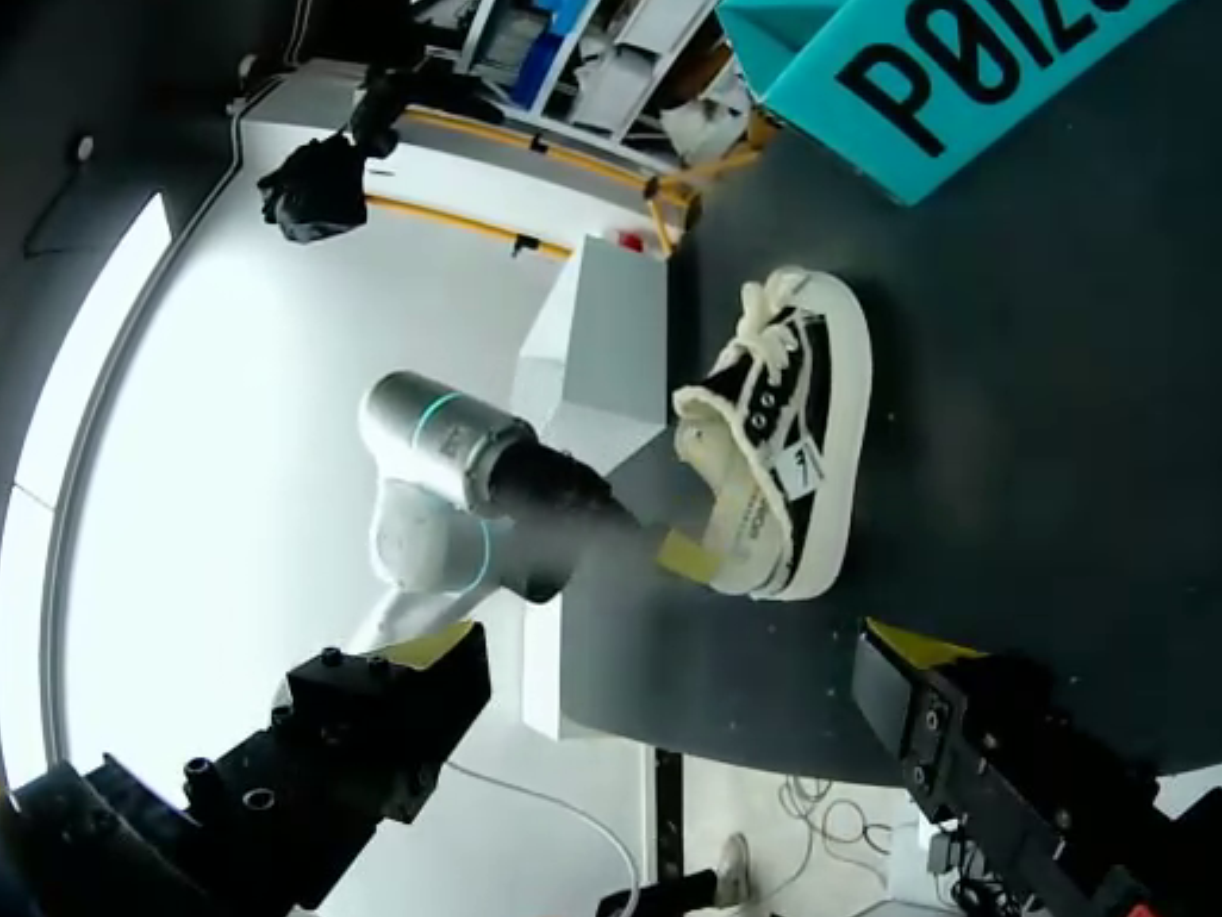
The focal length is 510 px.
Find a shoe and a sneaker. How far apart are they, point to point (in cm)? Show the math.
Shoe: pixel (732, 872), depth ≈ 120.9 cm
Sneaker: pixel (770, 427), depth ≈ 32.8 cm
Gap across the image ≈ 137.6 cm
Depth gap = 120.9 - 32.8 = 88.1 cm
Total distance = sqrt(gap across the image^2 + depth gap^2) = sqrt(137.6^2 + 88.1^2) = 163.4 cm
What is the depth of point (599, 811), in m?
1.491
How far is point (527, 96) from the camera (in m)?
1.876
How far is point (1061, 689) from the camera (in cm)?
18.0
